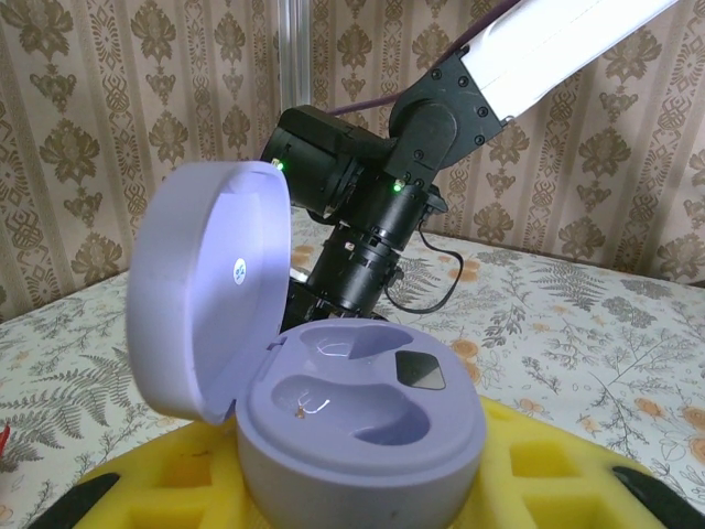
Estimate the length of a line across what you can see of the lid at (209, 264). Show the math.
Actual span ≈ 3.6 cm
Edges: (195, 418), (219, 162)
Span in pixels = √((219 - 195)² + (418 - 162)²) = 257 px
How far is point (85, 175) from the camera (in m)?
0.514
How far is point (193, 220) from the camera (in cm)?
5.1
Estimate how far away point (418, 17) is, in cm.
68.2
